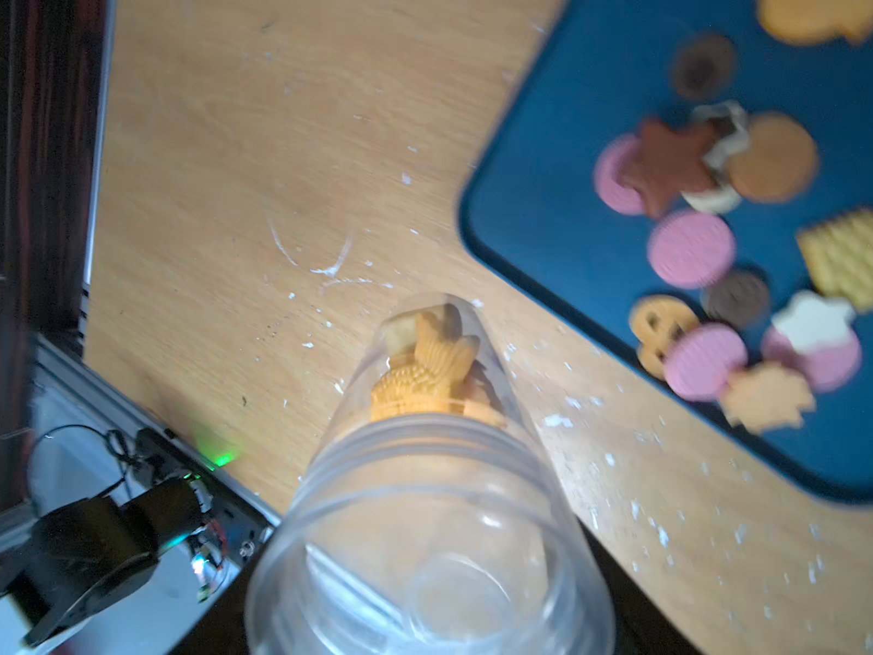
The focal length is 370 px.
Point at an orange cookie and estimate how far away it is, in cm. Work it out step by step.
Pixel: (772, 171)
Edge pixels: (749, 147), (811, 182)
Apparent size = sqrt((811 - 749)^2 + (182 - 147)^2) = 71 px
Physical size ≈ 3.7 cm
Distance from the camera = focal length * physical size / apparent size = 370 * 3.7 / 71 = 19.3 cm
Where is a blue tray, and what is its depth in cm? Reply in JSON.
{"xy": [540, 228], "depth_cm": 25.5}
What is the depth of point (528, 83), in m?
0.24
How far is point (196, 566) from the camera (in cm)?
41.7
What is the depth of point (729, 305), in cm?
21.8
